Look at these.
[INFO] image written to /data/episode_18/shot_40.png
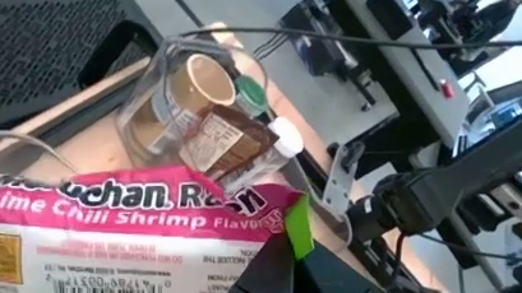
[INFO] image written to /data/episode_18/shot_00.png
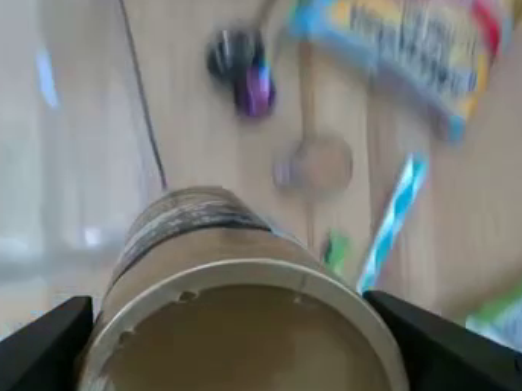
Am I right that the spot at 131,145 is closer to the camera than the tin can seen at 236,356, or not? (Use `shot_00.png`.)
no
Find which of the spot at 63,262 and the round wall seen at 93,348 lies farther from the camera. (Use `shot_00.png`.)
spot at 63,262
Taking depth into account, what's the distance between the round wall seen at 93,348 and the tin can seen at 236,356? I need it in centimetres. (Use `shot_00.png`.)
2.3
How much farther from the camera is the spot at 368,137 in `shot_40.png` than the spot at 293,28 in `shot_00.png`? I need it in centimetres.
59.9
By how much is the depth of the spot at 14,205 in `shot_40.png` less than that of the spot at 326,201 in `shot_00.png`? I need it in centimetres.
25.8
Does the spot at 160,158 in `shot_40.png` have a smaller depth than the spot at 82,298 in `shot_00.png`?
no
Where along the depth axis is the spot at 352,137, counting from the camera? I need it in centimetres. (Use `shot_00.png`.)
37.1
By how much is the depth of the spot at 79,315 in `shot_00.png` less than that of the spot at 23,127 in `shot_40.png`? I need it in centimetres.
24.9
